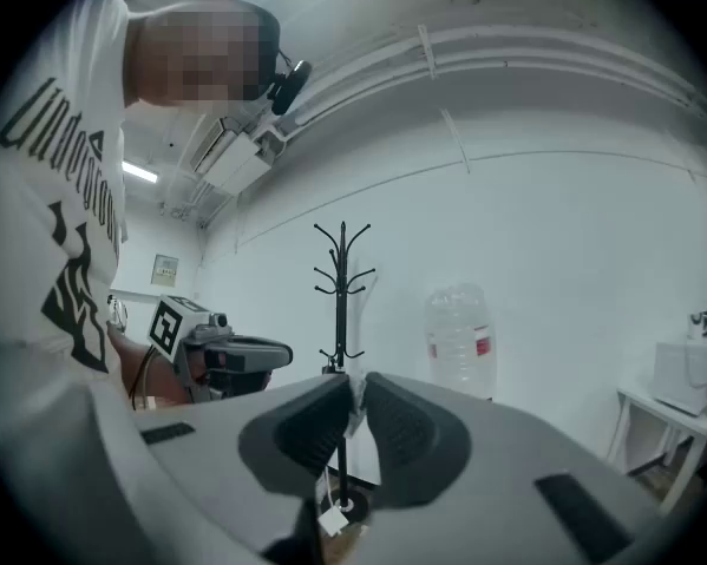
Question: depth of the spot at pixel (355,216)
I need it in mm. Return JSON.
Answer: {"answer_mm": 1236}

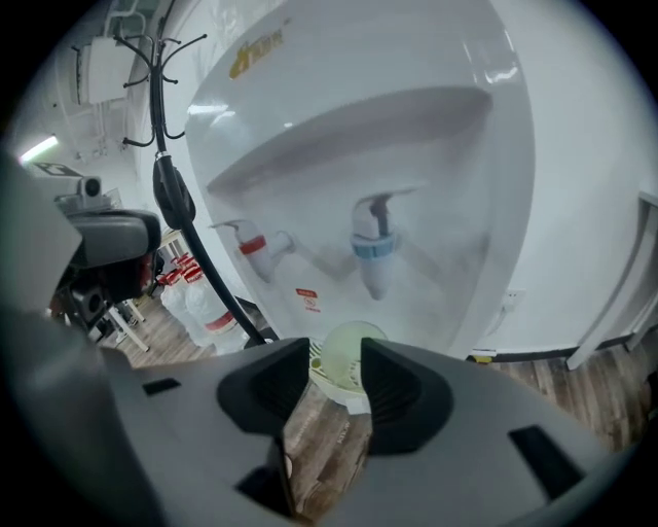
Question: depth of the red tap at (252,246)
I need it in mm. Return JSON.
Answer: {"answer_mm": 128}

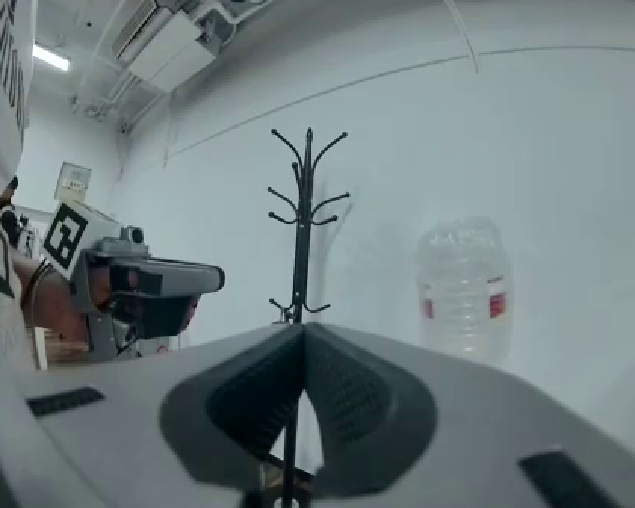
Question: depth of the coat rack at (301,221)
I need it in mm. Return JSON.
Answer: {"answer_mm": 842}

